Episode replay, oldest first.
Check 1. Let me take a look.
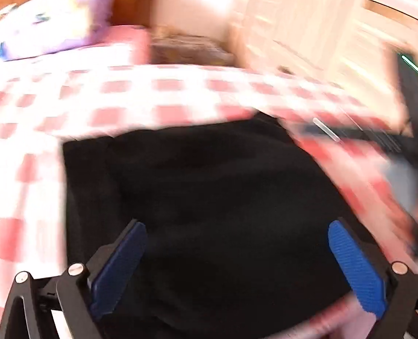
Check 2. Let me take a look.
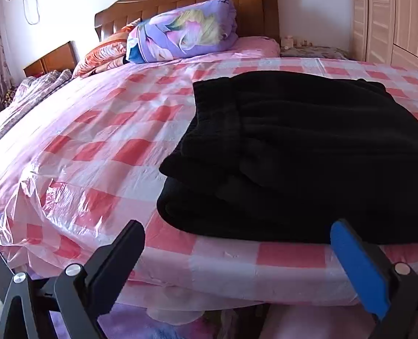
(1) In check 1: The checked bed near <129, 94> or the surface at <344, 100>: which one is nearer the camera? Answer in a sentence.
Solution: The checked bed near <129, 94> is nearer the lens.
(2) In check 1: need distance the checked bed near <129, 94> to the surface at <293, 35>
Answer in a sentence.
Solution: They're about 35 inches apart.
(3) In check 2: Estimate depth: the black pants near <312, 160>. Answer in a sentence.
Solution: The camera is 6 inches from the black pants near <312, 160>.
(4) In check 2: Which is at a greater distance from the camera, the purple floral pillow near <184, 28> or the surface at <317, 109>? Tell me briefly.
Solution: The purple floral pillow near <184, 28>, by depth.
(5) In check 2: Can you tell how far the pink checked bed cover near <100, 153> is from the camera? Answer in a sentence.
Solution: I'd estimate 14 inches.
